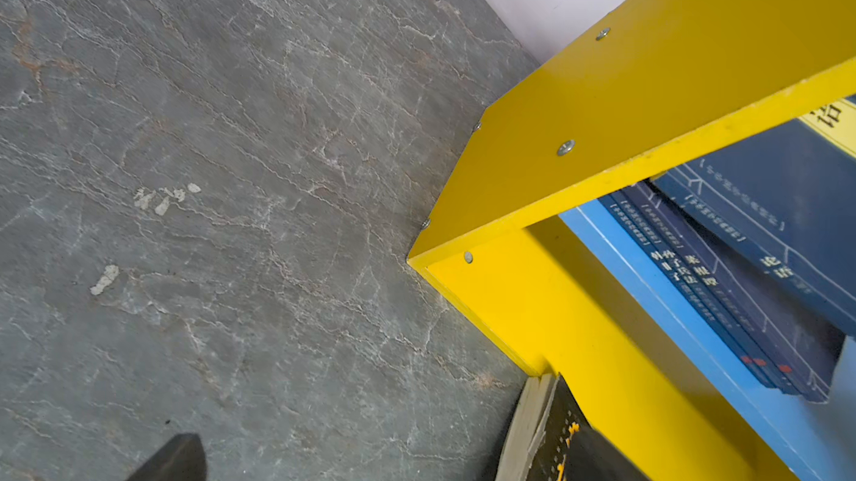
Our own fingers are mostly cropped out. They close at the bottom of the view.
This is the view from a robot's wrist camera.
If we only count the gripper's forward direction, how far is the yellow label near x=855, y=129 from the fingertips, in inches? The yellow label near x=855, y=129: 7.0 in.
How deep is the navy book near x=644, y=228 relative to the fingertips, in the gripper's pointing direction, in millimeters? The navy book near x=644, y=228 is 137 mm ahead.
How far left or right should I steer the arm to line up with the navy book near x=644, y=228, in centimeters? 14.8 cm right or so.
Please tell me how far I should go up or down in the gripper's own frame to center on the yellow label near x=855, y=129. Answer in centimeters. You'd move 2.5 cm up.
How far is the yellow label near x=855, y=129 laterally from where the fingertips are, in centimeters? About 28.8 cm right, I think.
